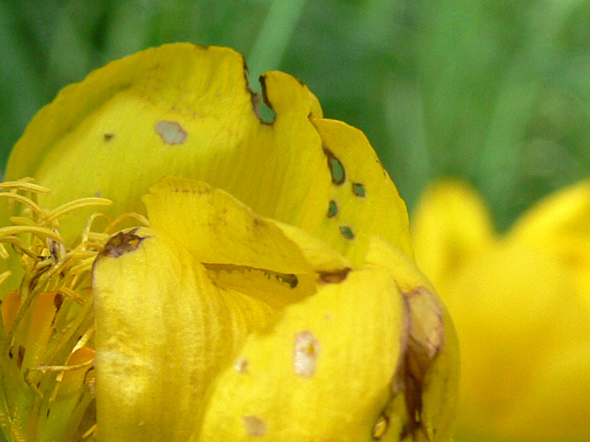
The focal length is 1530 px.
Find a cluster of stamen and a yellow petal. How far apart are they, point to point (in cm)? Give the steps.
Cluster of stamen: pixel (36, 326), depth ≈ 8.1 cm
Yellow petal: pixel (207, 147), depth ≈ 8.4 cm
Difference across the image ≈ 1.3 cm
Depth difference = 8.4 - 8.1 = 0.3 cm
Distance = √(difference across the image² + depth difference²) = √(1.3² + 0.3²) = 1.3 cm
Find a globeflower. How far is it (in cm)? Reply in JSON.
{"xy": [218, 348], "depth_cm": 7.7}
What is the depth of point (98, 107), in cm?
8.7
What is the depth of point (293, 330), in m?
0.071
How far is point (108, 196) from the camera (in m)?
0.085
